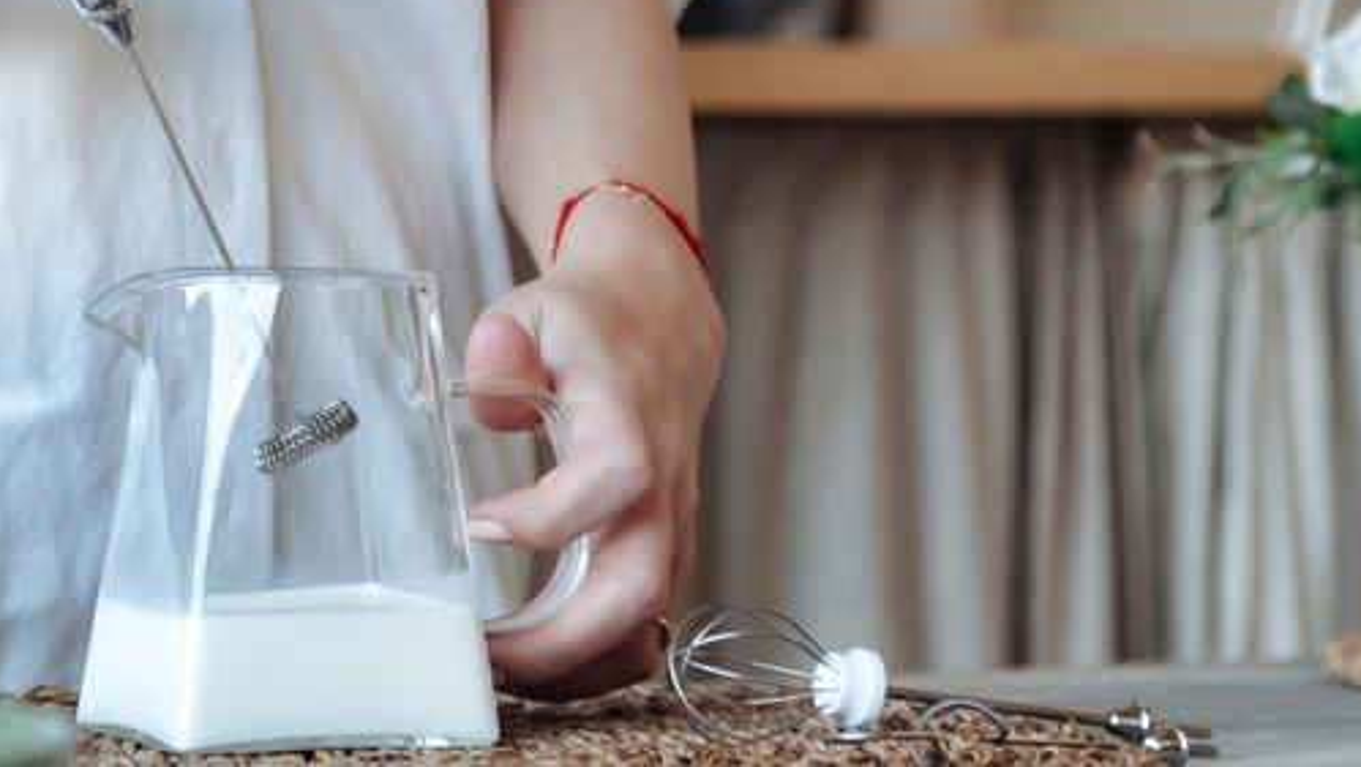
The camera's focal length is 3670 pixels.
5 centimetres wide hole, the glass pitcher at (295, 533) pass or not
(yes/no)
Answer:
No.
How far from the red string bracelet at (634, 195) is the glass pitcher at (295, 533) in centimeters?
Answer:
25.9 centimetres.
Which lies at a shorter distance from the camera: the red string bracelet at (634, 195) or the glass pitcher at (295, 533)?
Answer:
The glass pitcher.
